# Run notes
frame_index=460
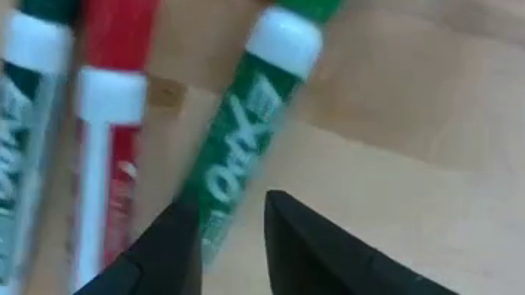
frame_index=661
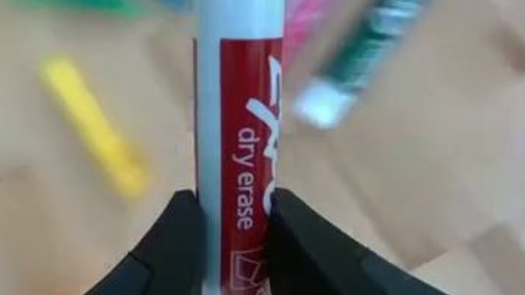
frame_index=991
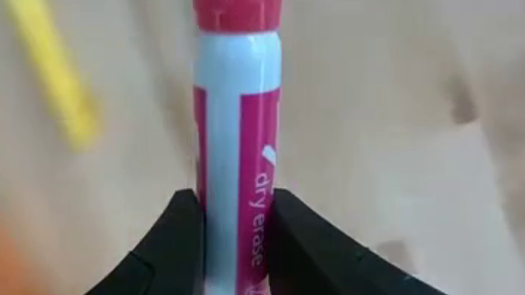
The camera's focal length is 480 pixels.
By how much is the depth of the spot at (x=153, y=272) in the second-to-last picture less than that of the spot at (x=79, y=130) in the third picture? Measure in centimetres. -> 16.4
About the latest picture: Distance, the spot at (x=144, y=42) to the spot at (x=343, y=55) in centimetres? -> 9.2
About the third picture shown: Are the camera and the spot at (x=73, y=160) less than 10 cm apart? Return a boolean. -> False
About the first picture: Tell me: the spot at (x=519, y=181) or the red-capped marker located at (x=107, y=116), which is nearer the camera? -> red-capped marker located at (x=107, y=116)
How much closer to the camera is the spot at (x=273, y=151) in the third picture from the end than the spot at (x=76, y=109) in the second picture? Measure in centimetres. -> 9.6
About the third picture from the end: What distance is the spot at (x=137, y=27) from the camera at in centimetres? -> 11.8
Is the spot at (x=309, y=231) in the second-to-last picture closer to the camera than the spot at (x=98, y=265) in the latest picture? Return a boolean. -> True
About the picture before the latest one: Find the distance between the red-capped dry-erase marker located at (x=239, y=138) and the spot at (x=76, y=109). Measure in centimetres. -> 17.6
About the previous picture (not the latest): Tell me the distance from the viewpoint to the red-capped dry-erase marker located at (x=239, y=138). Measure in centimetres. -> 9.0
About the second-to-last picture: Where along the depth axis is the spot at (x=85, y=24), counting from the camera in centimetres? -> 23.9
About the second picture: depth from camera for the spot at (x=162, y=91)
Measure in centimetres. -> 23.4
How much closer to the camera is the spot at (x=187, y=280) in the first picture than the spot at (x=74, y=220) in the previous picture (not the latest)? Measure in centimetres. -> 18.0
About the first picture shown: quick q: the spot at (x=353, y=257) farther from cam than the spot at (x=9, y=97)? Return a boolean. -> False
